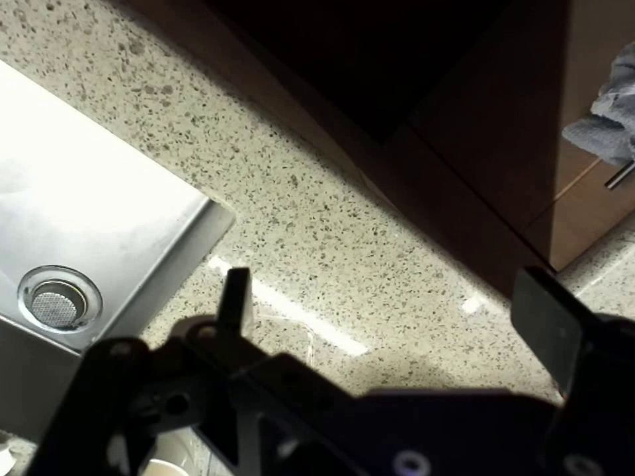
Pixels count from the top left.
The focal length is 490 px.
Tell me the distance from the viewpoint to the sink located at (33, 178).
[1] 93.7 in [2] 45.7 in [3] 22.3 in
[3]
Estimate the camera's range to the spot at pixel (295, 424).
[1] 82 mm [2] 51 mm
[1]
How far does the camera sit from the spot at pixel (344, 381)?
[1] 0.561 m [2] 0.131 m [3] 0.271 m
[1]
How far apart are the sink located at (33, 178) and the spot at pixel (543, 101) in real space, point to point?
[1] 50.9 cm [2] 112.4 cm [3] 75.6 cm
[3]
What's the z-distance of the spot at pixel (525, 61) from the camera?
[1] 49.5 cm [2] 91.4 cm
[2]
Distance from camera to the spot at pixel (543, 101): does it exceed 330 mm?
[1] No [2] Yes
[2]
